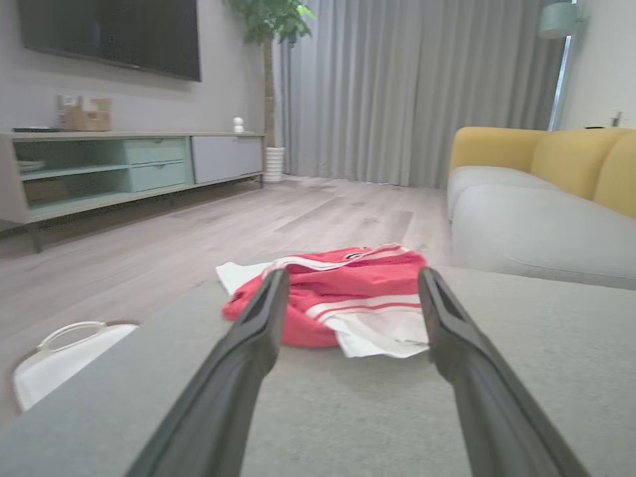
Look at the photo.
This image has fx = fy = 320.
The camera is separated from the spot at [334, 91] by 370.3 cm.
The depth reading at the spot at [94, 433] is 22.8 cm.
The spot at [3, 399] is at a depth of 70.9 cm.
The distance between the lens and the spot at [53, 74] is 177.2 cm.
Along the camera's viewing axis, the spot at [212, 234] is 180.1 cm out.
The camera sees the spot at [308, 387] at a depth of 25.2 cm.
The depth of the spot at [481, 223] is 91.5 cm.
